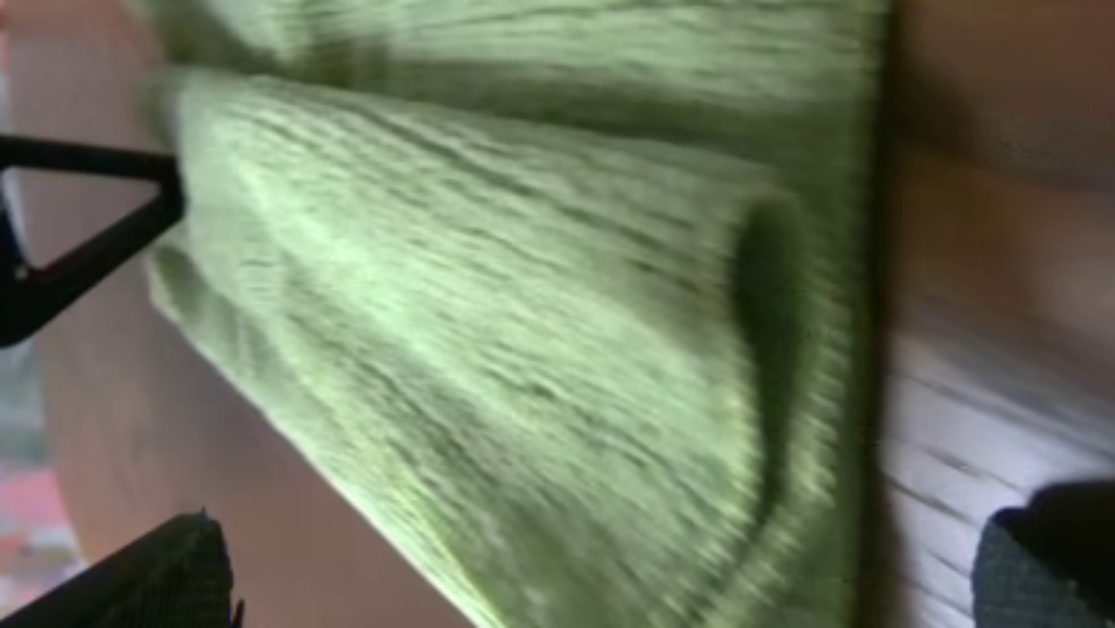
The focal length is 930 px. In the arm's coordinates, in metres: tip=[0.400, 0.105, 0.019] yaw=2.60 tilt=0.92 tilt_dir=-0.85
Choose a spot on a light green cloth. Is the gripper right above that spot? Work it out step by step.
Light green cloth: at (504, 265)
Spot straight below the gripper: (759, 514)
Gap right in the picture ≈ -0.043 m
Gap up in the picture ≈ 0.024 m
Picture right, in the arm's axes = (cos(yaw), sin(yaw)) = (cos(2.60), sin(2.60)) = (-0.857, 0.516)
Picture up, in the arm's axes = (-sin(yaw), cos(yaw)) = (-0.516, -0.857)
Move = gap right × picture right + gap up × picture up = -0.043 × (-0.857, 0.516) + 0.024 × (-0.516, -0.857) = (0.024, -0.043) m
Goal = tip + move = (0.400, 0.105) + (0.024, -0.043) = (0.424, 0.062) m
Distance to move = √(0.024² + (-0.043)²) = 0.049 m
Lined up (within 0.02 m)? 0.049 ≥ 0.02, so no
